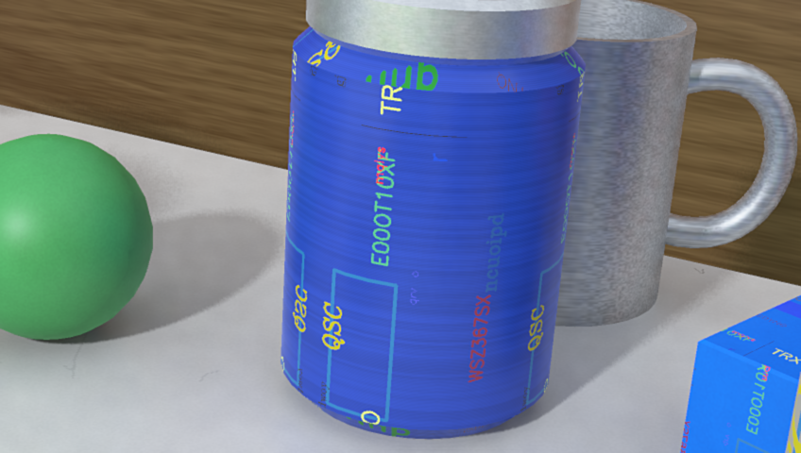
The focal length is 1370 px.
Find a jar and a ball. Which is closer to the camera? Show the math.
Jar: pixel (428, 209), depth ~ 31.8 cm
Ball: pixel (67, 236), depth ~ 35.5 cm
Comparison: 31.8 < 35.5
Closer to the camera: jar
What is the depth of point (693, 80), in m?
0.416
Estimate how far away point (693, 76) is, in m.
0.416
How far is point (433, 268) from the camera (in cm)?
32.4
